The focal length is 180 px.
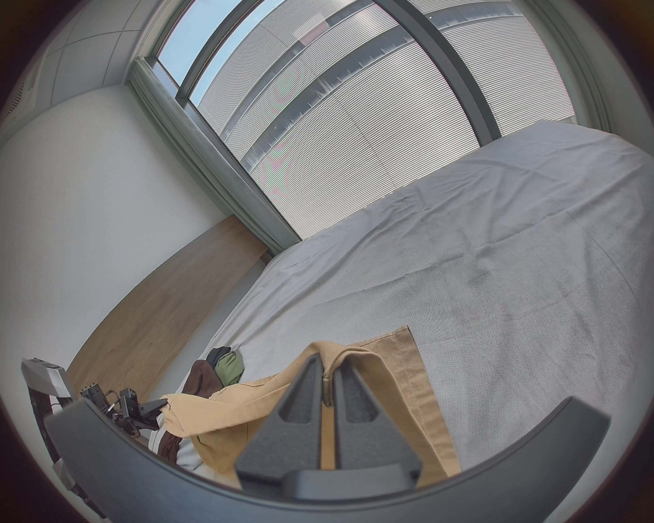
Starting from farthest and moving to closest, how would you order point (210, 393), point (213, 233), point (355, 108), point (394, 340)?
point (213, 233) > point (355, 108) > point (210, 393) > point (394, 340)

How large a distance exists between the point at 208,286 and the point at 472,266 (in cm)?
117.3

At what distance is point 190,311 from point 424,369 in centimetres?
106.3

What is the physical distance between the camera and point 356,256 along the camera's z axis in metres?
0.530

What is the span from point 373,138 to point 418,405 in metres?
1.086

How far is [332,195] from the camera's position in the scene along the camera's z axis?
42.66 inches

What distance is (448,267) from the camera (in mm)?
275

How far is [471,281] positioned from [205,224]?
1.430 m

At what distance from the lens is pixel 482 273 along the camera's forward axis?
217mm

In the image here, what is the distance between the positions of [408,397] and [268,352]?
36.4 centimetres

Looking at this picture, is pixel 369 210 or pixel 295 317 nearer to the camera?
pixel 295 317

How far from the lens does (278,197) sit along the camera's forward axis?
3.940 feet

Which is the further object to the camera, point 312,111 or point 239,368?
point 312,111

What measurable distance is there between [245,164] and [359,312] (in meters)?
1.313

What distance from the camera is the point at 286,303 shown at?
57.1 cm

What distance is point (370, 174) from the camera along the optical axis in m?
0.945

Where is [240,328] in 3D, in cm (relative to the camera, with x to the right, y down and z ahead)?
(-35.1, 26.9, 65.2)

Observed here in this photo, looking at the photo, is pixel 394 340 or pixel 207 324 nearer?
pixel 394 340

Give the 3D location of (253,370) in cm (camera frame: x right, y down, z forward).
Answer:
(-19.1, 28.3, 39.8)

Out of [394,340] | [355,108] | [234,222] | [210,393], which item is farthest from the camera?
[234,222]

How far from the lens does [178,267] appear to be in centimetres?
82.8

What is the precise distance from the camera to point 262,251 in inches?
51.81

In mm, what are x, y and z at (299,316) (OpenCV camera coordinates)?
(-74, 148, 468)
